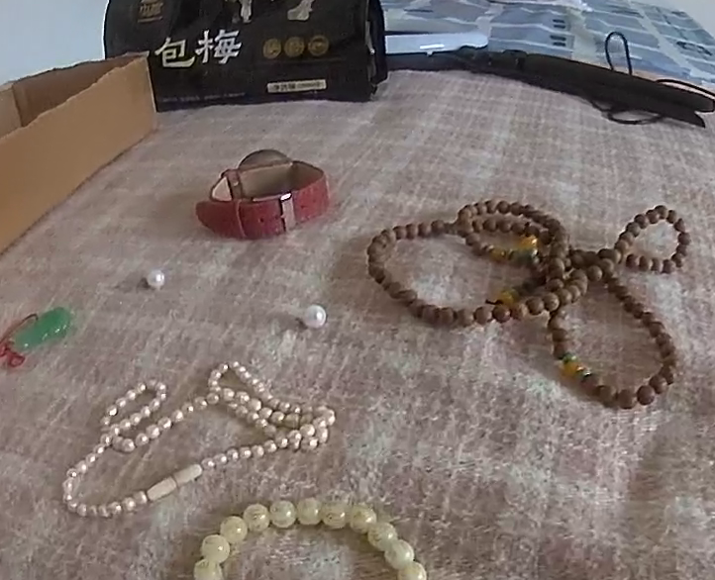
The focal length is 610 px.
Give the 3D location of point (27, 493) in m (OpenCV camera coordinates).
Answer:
(-0.113, 0.060, 0.176)

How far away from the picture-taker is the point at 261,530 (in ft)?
0.52

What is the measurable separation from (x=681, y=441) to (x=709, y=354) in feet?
0.17

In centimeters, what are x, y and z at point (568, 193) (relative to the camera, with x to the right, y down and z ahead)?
(11.0, -5.6, 31.1)

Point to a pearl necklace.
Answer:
(203, 440)

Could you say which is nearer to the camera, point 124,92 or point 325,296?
point 325,296

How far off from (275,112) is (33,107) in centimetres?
23.3

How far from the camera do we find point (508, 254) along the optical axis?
25.6 centimetres

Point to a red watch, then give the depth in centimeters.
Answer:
[267, 203], 28.2 centimeters

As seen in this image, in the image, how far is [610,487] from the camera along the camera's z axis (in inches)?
6.31

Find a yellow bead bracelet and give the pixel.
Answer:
(223, 549)

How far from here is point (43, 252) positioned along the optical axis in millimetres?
310

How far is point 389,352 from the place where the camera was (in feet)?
0.70

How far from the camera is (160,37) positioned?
1.569 ft

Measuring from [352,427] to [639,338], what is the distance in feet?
0.38

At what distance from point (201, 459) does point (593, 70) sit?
1.476 feet

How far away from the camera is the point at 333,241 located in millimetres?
280

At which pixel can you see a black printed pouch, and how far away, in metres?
(243,15), 0.464 metres

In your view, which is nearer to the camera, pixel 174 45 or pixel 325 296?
pixel 325 296

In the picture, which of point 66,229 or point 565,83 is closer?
point 66,229

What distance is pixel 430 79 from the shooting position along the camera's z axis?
0.51m
